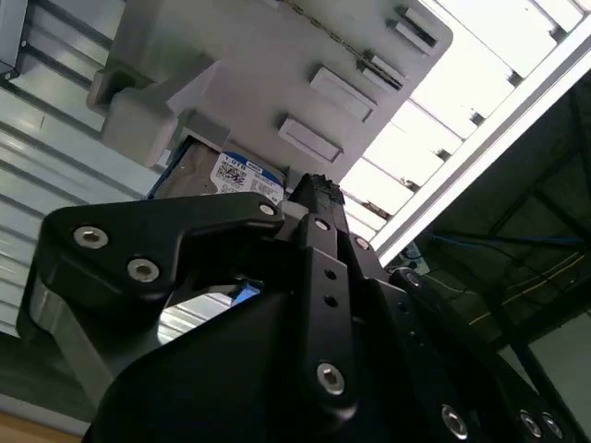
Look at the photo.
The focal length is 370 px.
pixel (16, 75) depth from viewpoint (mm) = 293
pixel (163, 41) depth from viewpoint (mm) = 278
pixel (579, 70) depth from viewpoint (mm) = 289
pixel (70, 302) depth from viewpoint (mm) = 69
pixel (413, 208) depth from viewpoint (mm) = 363
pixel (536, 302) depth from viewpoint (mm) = 1461
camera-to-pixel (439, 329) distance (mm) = 102
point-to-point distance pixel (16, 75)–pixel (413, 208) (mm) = 366
